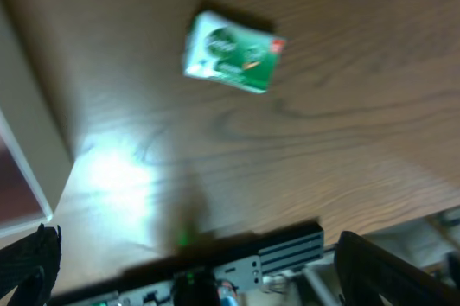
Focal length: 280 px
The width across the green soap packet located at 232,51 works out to 2.1in.
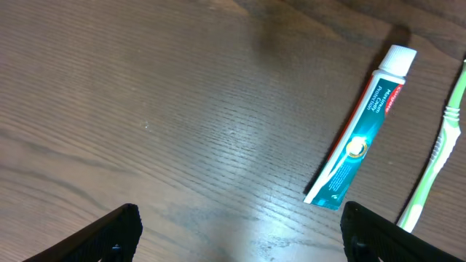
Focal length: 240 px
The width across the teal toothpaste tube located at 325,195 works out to 0.9in.
